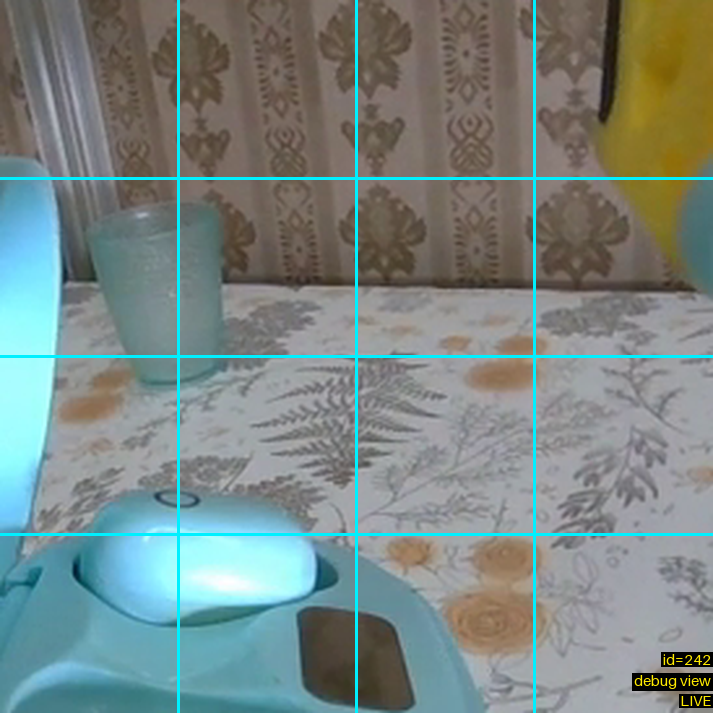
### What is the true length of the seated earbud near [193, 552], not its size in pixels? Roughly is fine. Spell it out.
two centimetres

